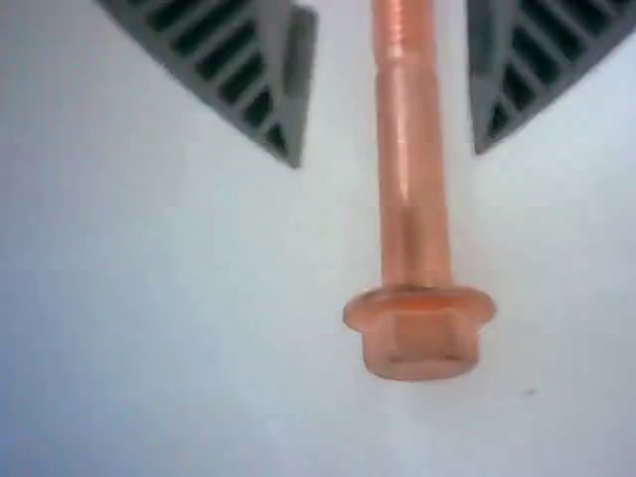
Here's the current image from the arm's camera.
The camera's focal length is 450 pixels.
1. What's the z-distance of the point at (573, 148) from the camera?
About 139 mm.
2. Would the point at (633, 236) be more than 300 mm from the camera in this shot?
No.
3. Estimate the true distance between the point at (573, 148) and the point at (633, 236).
About 38 mm.
